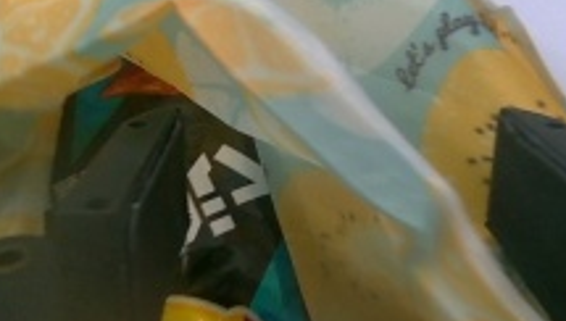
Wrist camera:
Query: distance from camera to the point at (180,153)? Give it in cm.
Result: 9.5 centimetres
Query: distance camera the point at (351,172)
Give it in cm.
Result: 8.9 centimetres
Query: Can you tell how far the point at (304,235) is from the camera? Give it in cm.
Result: 10.2 centimetres
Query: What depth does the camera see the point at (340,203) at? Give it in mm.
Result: 93 millimetres
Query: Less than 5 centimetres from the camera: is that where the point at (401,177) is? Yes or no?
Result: No
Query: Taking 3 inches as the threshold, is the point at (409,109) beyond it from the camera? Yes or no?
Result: Yes
